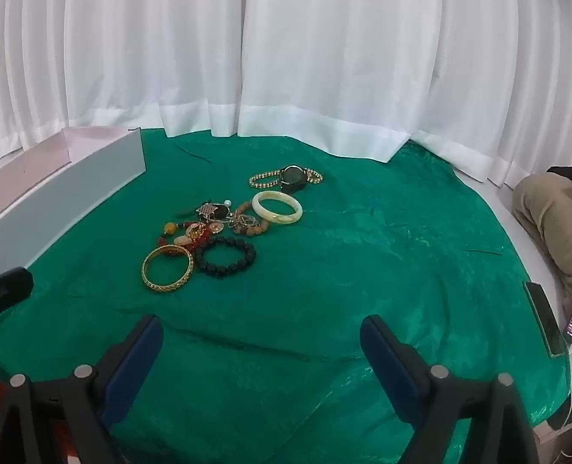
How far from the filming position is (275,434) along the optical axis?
164mm

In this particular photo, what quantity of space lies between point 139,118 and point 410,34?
78.8 cm

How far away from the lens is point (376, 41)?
45.6 centimetres

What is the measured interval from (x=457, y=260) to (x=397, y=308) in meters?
0.165

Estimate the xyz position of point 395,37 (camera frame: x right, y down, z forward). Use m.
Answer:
(0.267, -0.448, 0.446)

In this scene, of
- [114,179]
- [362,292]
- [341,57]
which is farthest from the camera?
[341,57]

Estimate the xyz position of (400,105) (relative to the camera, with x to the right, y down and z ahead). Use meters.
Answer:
(0.282, -0.303, 0.539)

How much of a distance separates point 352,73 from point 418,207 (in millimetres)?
325

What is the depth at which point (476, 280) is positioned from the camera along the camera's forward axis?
315 mm

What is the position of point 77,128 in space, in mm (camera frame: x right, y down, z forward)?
(-476, -248, 435)

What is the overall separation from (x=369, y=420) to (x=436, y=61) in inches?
29.69

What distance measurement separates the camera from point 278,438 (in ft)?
0.530

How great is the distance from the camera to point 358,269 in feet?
1.049

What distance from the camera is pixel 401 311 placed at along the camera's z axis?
0.270 metres

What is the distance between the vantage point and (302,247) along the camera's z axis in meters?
0.345

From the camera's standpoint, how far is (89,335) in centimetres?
19.9

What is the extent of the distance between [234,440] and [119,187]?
1.482 feet

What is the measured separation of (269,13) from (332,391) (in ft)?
2.300

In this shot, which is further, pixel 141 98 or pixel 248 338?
pixel 141 98

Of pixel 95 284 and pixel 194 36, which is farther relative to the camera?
pixel 194 36

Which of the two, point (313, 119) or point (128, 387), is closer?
point (128, 387)

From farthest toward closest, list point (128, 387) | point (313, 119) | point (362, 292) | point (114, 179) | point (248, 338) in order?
point (313, 119) > point (114, 179) > point (362, 292) > point (248, 338) > point (128, 387)

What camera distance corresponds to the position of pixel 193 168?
499 mm
